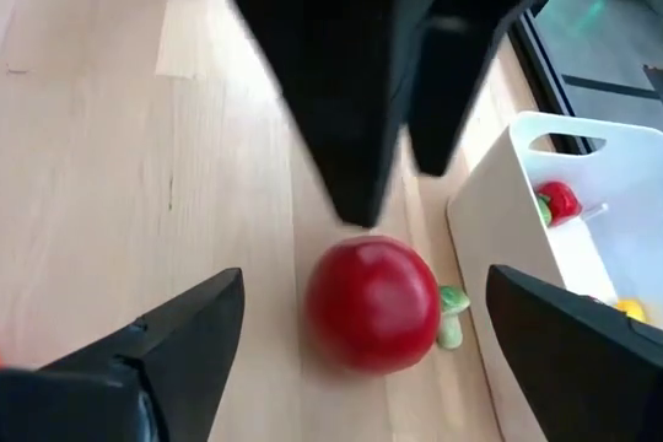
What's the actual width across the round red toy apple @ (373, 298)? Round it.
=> About 6 centimetres across.
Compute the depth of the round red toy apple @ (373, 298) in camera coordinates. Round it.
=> Looks like 18 centimetres.
